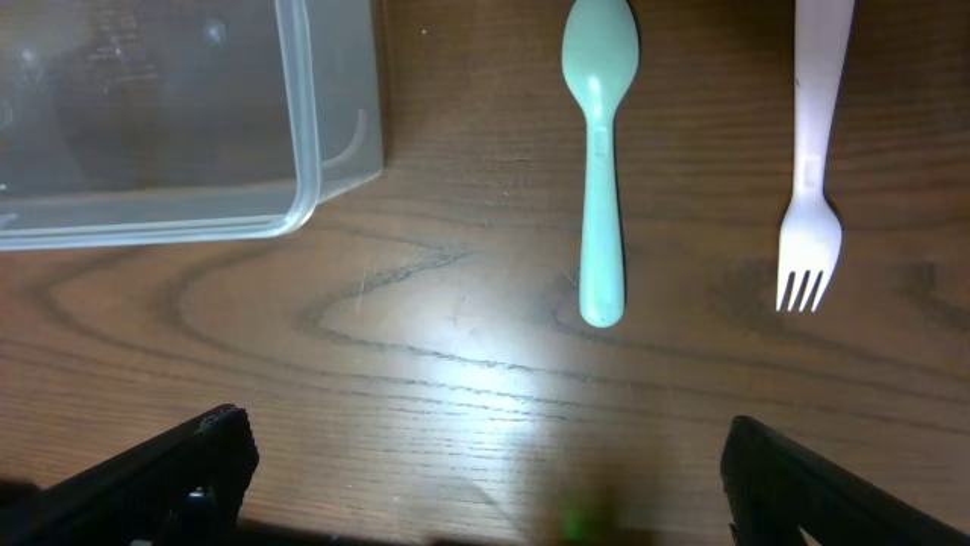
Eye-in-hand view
How much further along its pointing direction must the tool tip go to reach the level of the container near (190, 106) (inches)? Roughly is fine.
About 8 inches.
What direction, left or right, puts the gripper in line with the fork?
Right.
Which way is the container, left or right of the gripper jaws?
Left.
Give me the side offset to the teal spoon, measured from the fingertips. (in inches) Roughly is fine.
Right: 2 inches.
what's the forward distance to the fork from the fingertips along the approach axis
(in inches) Roughly is fine.
About 5 inches.
Forward distance along the tool axis, fingertips to the teal spoon (inches)? Roughly is fine.
About 6 inches.
